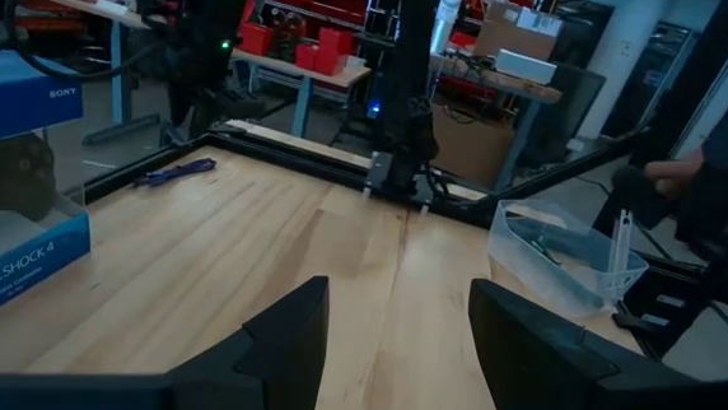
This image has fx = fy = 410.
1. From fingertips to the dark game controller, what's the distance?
around 36.2 cm
